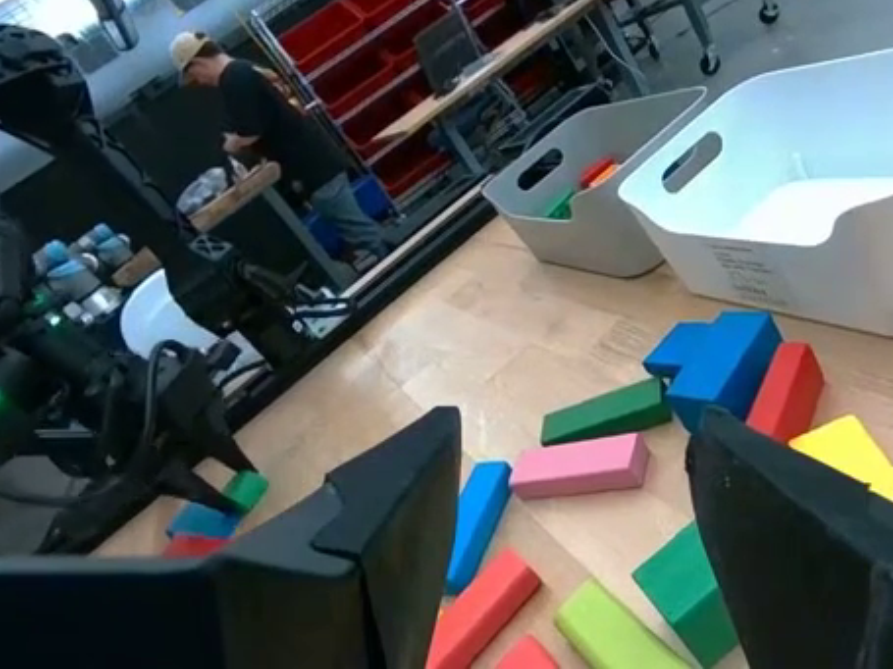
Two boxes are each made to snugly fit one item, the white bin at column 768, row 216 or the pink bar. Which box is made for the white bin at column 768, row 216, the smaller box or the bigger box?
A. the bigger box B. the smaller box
A
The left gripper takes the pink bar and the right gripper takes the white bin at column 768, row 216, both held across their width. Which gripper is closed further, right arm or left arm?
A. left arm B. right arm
A
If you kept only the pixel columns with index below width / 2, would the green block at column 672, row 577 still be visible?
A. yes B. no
B
